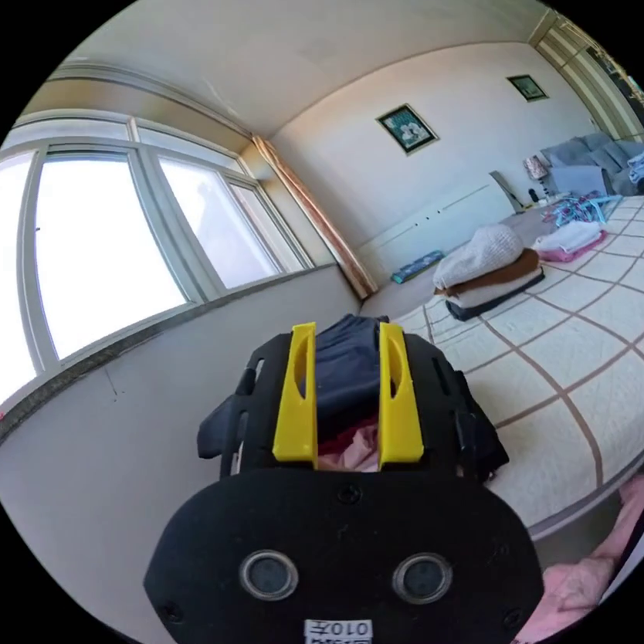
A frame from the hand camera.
Q1. Calculate the distance from the spot at (483,220) to the spot at (344,283). Measure in meters. Digits only.
A1. 1.87

Q2. Calculate the distance from the spot at (208,331) to the spot at (198,289). Measure in meters. Digits only.
A2. 0.63

Q3. Calculate the distance from the spot at (354,206) to the spot at (503,216). Measure in meters. Digits only.
A3. 1.88

Q4. From the camera's point of view, which is nearer: the spot at (198,289) or the spot at (344,283)?
A4. spot at (198,289)

Q5. What's farther from the viewpoint: the spot at (208,331) or the spot at (483,220)?
A5. spot at (483,220)

Q6. depth from camera for the spot at (287,238)
Measure in meters. Digits only.
A6. 2.42

Q7. How far does the spot at (354,206) lie from the point of view of this shot, in meters? Digits only.
A7. 2.49

